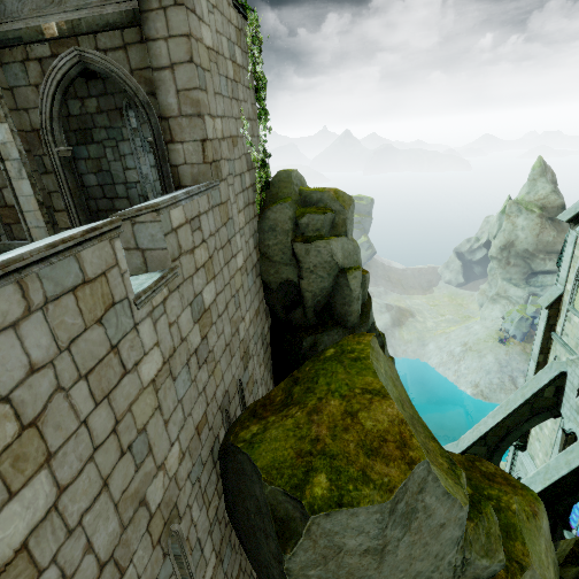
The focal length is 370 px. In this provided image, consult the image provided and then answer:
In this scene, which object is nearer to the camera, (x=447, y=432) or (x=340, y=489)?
(x=340, y=489)

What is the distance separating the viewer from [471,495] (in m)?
6.68

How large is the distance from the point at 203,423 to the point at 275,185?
6124 mm

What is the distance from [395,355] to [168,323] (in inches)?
2858

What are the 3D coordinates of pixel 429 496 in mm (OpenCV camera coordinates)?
(1915, 2857, 4945)

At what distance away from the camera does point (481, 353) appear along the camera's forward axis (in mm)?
63299

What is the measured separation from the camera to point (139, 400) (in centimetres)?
397

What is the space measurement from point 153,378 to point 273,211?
231 inches

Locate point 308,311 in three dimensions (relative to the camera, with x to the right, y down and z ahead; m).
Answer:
(0.49, 0.61, 9.63)

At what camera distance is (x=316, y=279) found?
9.18 m

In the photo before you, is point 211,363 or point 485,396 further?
point 485,396

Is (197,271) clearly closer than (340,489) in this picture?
No

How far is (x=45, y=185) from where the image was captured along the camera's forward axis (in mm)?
7208

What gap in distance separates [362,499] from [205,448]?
8.51 feet

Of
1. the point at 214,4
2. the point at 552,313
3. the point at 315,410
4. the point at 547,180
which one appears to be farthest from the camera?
the point at 547,180

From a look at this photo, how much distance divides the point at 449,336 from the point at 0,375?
76.0 metres

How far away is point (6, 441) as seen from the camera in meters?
2.40

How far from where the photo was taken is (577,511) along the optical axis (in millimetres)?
19638

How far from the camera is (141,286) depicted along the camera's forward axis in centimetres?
426

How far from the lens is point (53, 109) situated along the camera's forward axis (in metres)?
6.69

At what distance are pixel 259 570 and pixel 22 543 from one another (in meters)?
4.29

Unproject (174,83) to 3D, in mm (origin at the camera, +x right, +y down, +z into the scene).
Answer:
(-1801, -3193, 5853)

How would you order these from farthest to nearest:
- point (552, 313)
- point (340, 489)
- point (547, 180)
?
point (547, 180) > point (552, 313) > point (340, 489)
